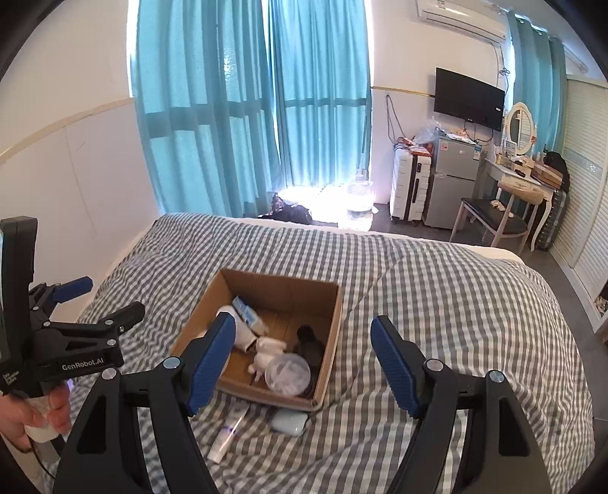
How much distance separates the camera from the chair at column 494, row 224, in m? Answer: 1.136
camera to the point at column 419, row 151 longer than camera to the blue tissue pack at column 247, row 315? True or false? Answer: true
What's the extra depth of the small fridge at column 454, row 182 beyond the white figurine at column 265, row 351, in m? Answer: 1.229
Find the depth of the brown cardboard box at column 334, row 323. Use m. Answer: 0.317
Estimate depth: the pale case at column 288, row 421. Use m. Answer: 0.284
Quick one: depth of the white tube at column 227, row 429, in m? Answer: 0.271
